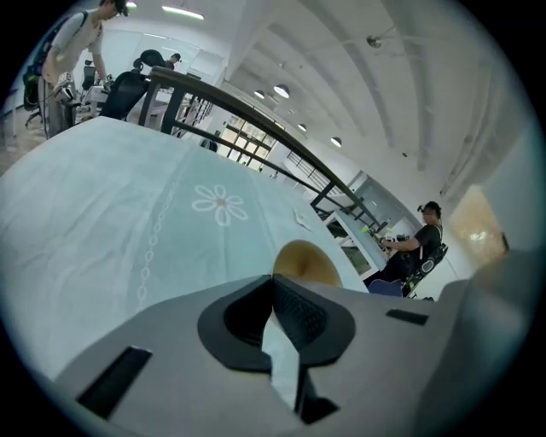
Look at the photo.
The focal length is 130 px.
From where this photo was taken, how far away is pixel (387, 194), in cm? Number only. 397.1
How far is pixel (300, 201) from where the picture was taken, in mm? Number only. 743
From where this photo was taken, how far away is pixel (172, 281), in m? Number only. 0.144
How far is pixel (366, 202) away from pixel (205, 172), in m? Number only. 5.941
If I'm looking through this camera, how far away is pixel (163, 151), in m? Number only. 0.323
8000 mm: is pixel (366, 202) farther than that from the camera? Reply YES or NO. NO
